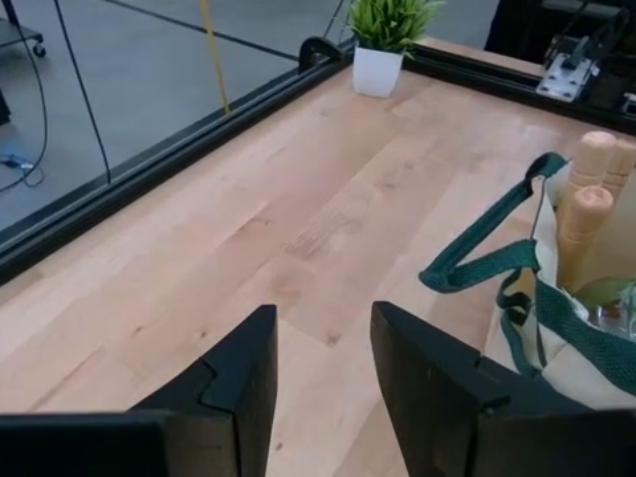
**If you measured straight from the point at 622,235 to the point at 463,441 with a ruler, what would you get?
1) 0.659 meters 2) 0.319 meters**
2

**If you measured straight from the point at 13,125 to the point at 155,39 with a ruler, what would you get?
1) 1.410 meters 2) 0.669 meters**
1

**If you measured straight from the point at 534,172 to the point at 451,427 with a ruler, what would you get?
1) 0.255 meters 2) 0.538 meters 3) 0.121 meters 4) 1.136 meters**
1

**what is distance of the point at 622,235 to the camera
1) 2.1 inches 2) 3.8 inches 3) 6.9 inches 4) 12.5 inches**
4

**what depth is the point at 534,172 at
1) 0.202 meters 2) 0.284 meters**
2

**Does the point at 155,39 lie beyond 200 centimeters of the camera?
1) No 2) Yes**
2

